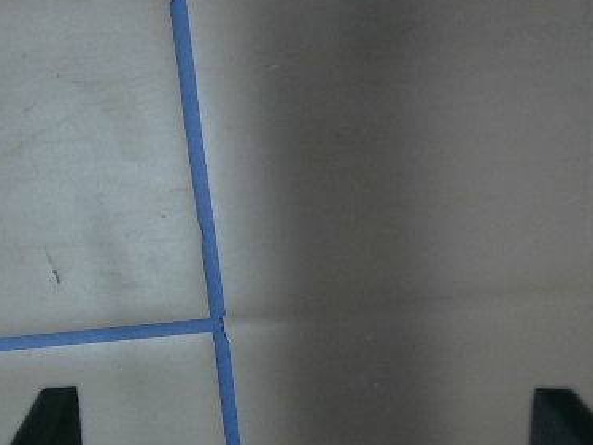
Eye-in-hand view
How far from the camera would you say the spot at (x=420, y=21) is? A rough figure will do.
Looks like 43 cm.
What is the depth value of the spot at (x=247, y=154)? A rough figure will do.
I'd estimate 45 cm.
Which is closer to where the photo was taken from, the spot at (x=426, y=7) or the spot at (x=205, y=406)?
The spot at (x=426, y=7) is nearer the lens.
